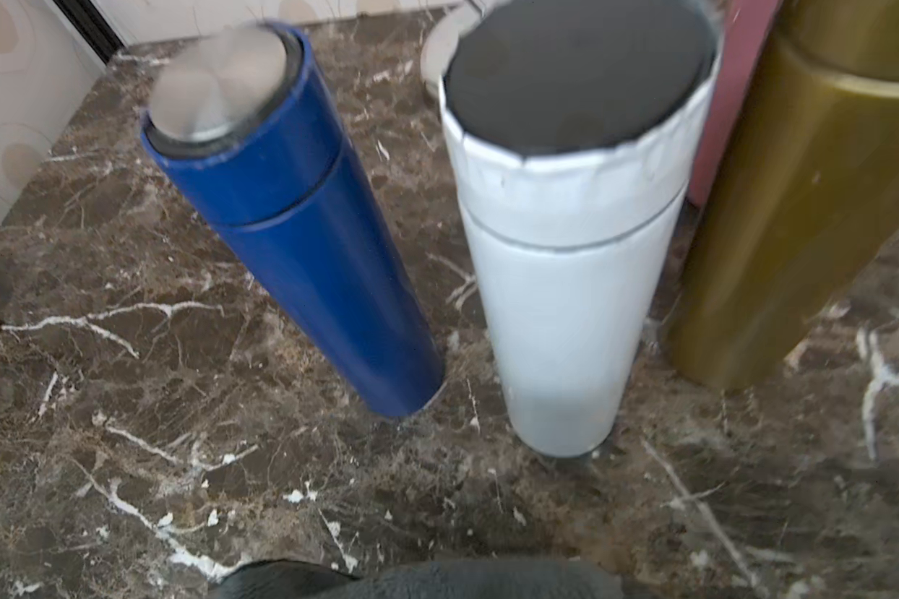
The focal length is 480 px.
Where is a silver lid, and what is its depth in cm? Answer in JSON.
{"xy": [223, 77], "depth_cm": 15.4}
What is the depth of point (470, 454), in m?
0.31
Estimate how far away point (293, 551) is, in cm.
31.2
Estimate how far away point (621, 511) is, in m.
0.27
